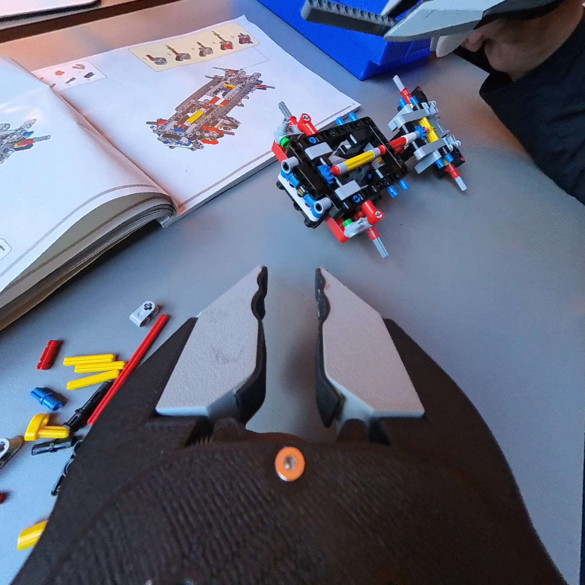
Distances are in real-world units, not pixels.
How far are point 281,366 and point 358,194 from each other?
0.406 feet

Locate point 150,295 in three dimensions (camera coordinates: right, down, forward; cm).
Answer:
(-9.1, 0.2, 15.8)

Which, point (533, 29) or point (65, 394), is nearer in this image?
point (65, 394)

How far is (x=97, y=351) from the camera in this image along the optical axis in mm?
140

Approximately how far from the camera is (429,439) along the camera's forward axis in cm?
5.8

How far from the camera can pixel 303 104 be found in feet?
0.882

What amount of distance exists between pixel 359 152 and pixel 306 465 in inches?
8.33

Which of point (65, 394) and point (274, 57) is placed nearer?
point (65, 394)

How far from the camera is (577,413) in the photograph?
18.5 cm

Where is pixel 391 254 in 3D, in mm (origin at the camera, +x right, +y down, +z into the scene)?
(86, -33, 213)

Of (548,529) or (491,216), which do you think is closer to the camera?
(548,529)

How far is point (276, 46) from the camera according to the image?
0.307 metres

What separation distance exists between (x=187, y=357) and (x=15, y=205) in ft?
0.497

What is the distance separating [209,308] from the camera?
0.323ft

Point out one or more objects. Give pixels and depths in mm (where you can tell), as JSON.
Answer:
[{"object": "chassis", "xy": [348, 164], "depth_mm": 165}, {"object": "thin red rod", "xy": [126, 370]}, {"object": "grey connector", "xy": [143, 313], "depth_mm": 146}]

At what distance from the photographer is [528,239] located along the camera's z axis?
0.258 metres

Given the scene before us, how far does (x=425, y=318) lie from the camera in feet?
0.634

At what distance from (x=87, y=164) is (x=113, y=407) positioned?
15.5 cm
